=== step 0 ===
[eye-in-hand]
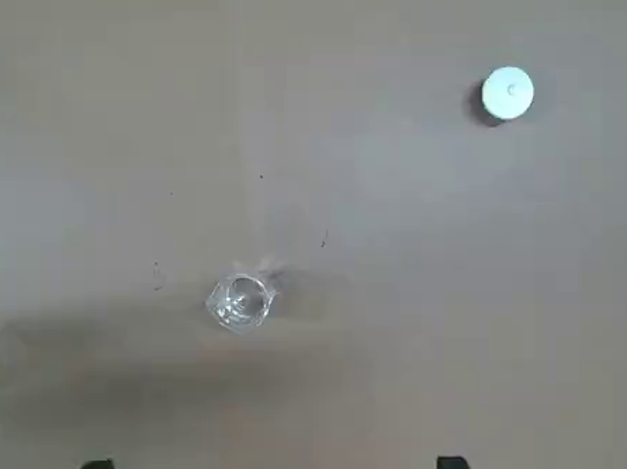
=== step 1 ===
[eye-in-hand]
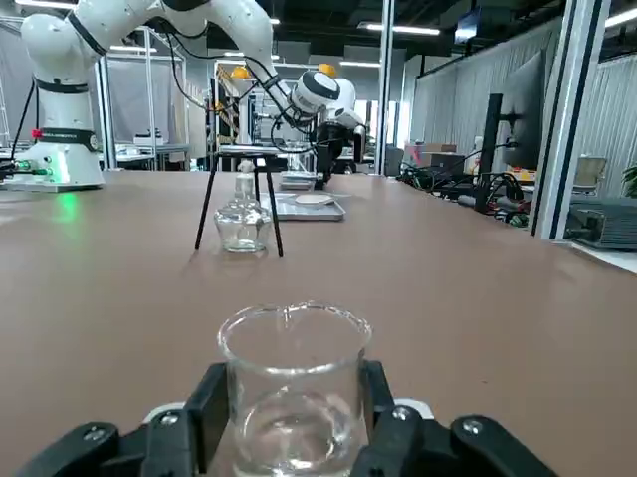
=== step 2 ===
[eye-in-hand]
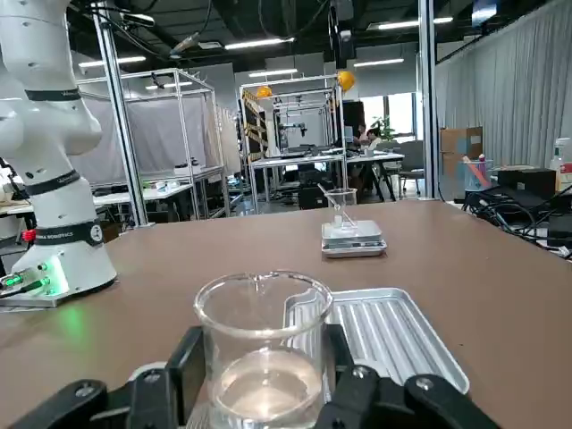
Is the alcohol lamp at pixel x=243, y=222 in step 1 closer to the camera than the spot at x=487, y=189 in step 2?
Yep

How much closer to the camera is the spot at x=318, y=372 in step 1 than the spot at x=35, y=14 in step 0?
489 millimeters

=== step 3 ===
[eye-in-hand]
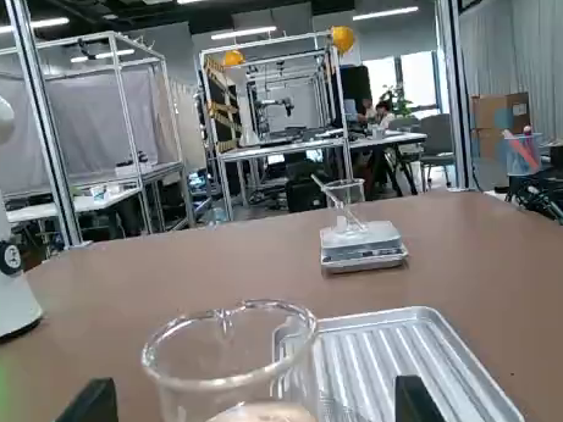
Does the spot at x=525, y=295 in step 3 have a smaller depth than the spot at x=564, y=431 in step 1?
Nope

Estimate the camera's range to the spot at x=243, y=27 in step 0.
606 millimeters

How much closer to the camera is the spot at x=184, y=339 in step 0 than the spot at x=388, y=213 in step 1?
198 millimeters

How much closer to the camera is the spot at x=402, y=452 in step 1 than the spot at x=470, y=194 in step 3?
1175 millimeters

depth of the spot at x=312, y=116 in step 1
993 millimeters

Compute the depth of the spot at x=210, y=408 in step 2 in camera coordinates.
153 millimeters

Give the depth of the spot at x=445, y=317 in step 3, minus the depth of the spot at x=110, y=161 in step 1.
-1052 millimeters

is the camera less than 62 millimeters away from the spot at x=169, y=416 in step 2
Nope

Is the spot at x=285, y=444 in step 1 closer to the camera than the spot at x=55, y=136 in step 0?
Yep

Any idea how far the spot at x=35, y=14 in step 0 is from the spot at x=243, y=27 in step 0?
232 millimeters

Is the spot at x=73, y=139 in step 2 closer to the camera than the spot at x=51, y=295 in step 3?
Yep

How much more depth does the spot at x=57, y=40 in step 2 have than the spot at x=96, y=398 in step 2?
542 millimeters

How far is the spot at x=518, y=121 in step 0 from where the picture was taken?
599 millimeters

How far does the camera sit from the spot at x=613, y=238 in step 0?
599 millimeters

